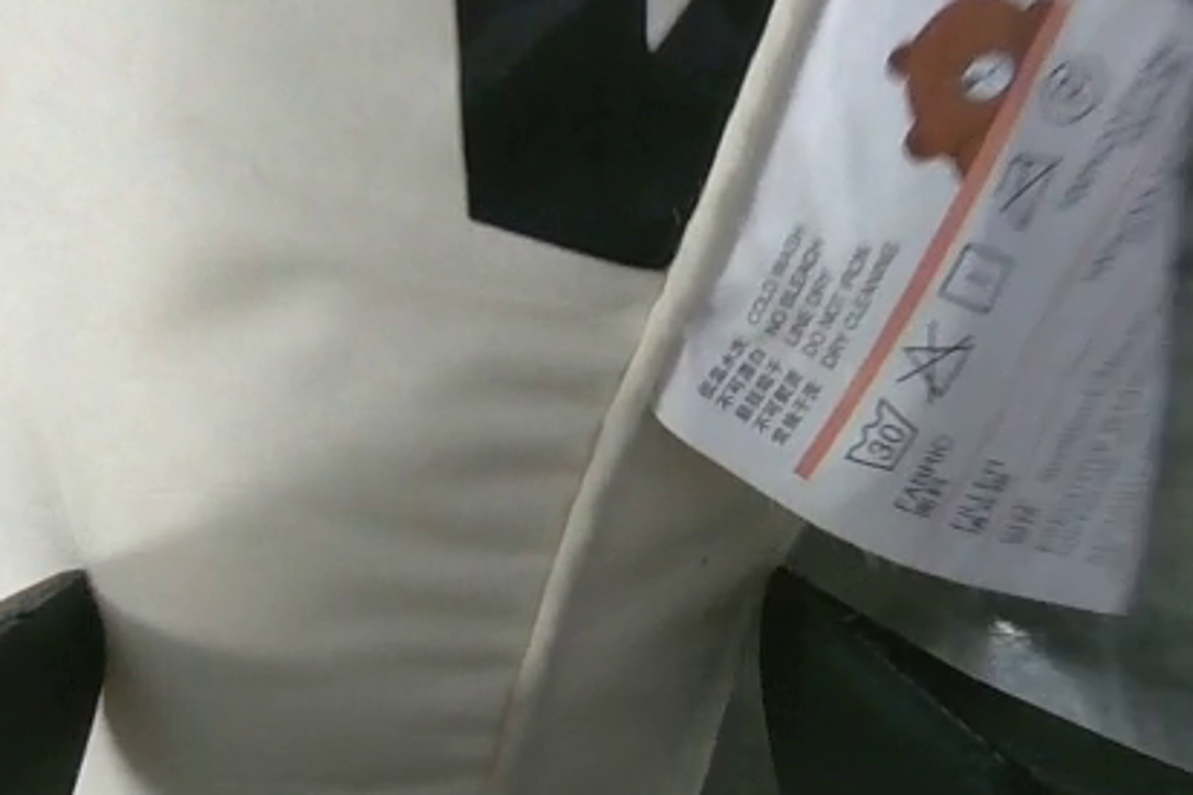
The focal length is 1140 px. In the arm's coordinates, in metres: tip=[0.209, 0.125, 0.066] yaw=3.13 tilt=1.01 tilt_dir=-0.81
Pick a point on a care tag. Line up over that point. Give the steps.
Care tag: at (922, 354)
Where the gripper would land: (427, 597)
Offset right in the picture: about 0.062 m
Offset up in the picture: about 0.038 m
Picture right, in the arm's axes = (cos(yaw), sin(yaw)) = (cos(3.13), sin(3.13)) = (-1.000, 0.012)
Picture up, in the arm's axes = (-sin(yaw), cos(yaw)) = (-0.012, -1.000)
Move = offset right * picture right + offset up * picture up = 0.062 * (-1.000, 0.012) + 0.038 * (-0.012, -1.000) = (-0.062, -0.037) m
Goal = tip + move = (0.209, 0.125) + (-0.062, -0.037) = (0.147, 0.088) m
Length of the move = sqrt((-0.062)^2 + (-0.037)^2) = 0.072 m
Lined up before moving (within 0.02 m)? 0.072 >= 0.02, so no
